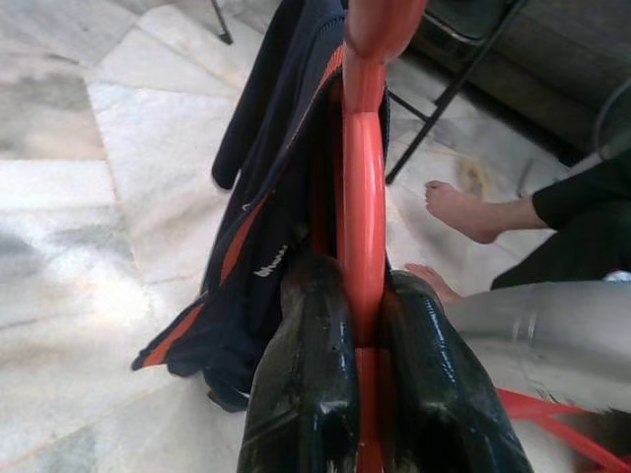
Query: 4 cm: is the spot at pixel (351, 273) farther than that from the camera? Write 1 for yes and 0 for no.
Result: 1
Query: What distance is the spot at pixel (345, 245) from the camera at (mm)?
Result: 83 mm, roughly.
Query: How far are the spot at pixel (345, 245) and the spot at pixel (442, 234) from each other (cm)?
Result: 101.1 cm
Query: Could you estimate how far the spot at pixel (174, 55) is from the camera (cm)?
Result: About 101.7 cm.
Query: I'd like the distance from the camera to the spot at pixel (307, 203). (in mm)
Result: 134 mm or so.
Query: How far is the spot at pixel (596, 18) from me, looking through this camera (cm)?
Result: Around 93.7 cm.
